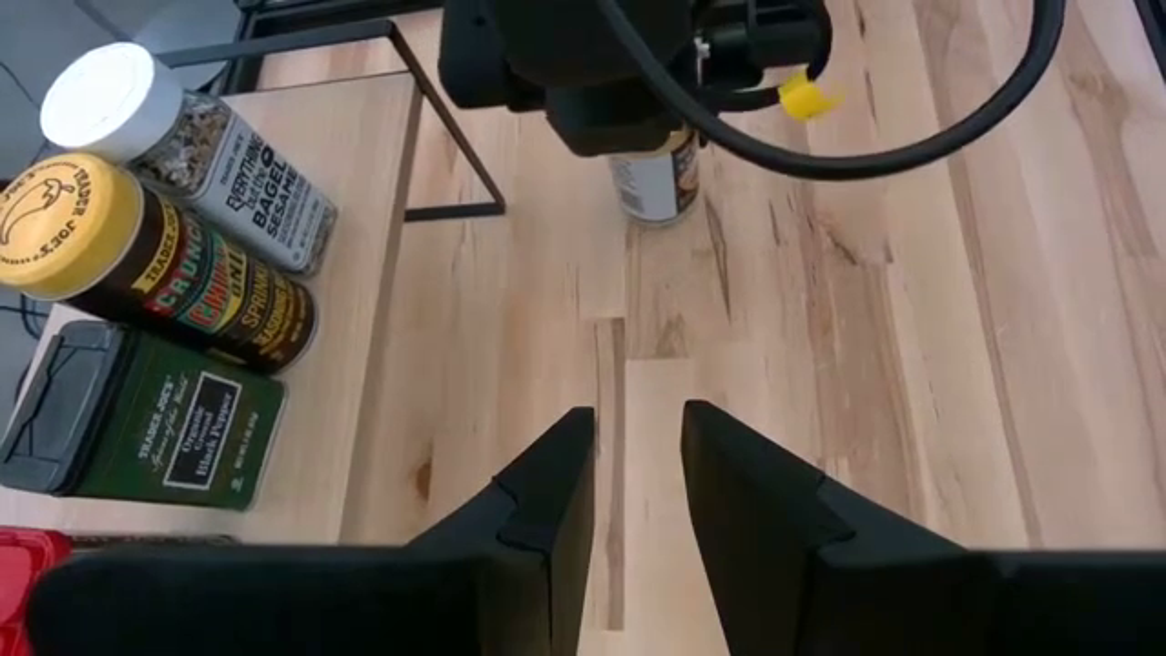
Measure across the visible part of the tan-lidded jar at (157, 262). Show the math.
Real size ≈ 4.4 cm
Opposite edges: (137, 324), (175, 207)
Size in pixels = √((175 − 137)² + (324 − 207)²) = 123 px
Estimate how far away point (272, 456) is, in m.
0.261
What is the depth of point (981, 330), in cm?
36.1
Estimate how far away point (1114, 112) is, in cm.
39.2
